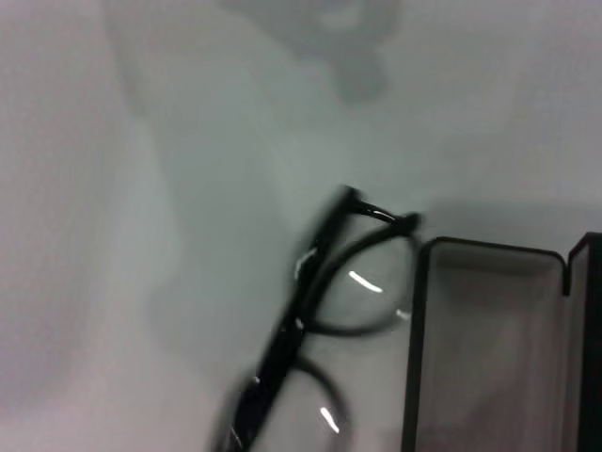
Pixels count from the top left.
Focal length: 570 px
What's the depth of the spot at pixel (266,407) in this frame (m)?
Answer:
0.241 m from the camera.
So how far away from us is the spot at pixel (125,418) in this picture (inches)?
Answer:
I'd estimate 9.1 in.
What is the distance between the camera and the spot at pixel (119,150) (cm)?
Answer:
Its depth is about 24.2 cm.
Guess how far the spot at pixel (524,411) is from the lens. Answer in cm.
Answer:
Looks like 25.9 cm.
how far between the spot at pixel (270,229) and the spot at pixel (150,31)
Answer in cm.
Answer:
Around 10.0 cm.
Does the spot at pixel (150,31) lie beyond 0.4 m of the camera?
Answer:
no
